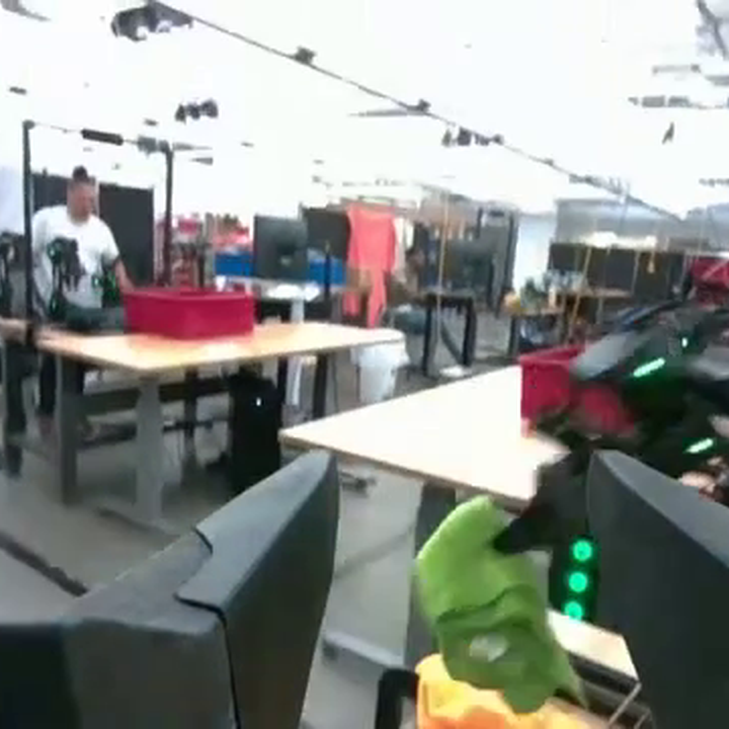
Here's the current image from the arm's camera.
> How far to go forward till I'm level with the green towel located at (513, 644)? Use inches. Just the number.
11.7
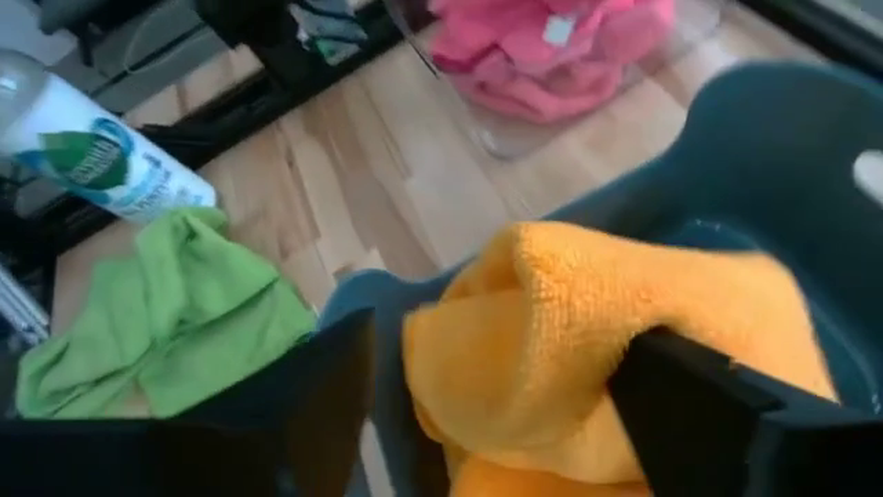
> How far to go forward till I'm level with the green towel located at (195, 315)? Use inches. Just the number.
9.0
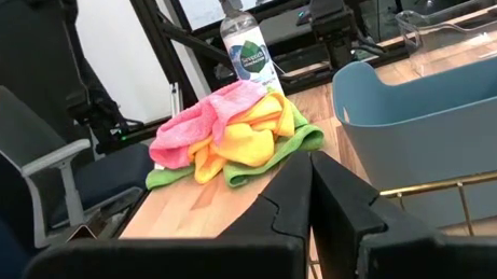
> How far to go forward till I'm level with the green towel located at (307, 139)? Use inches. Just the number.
14.7
